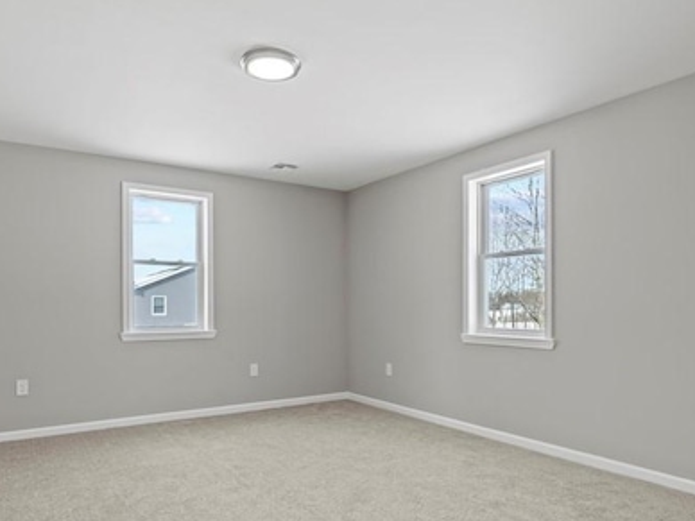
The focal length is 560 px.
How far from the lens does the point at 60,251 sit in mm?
4606

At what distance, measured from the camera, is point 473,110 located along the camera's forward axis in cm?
382

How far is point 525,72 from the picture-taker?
3.23m

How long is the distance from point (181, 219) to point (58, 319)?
141 cm

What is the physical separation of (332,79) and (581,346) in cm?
234

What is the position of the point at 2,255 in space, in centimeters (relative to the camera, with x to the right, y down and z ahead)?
(-269, -3, 437)

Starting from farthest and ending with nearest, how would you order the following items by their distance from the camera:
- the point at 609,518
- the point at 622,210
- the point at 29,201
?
the point at 29,201, the point at 622,210, the point at 609,518

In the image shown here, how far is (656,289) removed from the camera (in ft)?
11.0

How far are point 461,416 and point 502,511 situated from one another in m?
1.86

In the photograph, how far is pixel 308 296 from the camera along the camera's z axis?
5964mm

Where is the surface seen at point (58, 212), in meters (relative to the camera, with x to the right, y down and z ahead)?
(-2.37, -0.39, 4.63)

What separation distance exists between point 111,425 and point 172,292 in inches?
50.5

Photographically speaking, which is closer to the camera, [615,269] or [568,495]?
[568,495]

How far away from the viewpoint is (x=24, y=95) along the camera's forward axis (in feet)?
11.6

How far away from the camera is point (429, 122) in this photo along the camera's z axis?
407cm

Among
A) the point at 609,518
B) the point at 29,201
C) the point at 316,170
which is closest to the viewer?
the point at 609,518

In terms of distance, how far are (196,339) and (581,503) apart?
3574 mm

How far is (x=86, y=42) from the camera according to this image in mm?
2857

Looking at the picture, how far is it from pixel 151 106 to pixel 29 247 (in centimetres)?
173

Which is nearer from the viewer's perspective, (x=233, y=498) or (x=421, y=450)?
(x=233, y=498)

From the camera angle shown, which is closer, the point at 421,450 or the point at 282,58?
the point at 282,58

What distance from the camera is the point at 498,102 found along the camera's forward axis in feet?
12.1

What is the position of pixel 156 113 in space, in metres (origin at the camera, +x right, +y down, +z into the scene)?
(-1.28, -0.98, 3.85)
